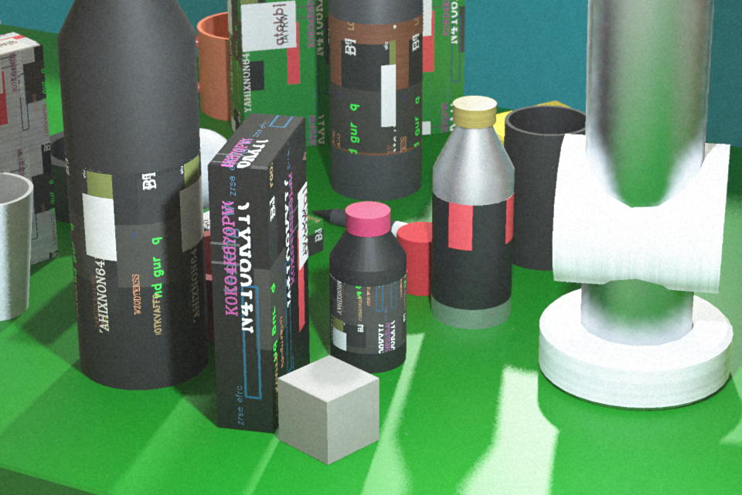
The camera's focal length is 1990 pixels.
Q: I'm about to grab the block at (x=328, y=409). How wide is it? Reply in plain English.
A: Roughly 0.2 ft.
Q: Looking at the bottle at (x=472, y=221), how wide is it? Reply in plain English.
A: 0.2 ft, roughly.
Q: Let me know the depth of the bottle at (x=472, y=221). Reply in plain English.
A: Its depth is about 4.5 ft.
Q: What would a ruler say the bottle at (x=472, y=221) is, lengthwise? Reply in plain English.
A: close to 0.5 ft
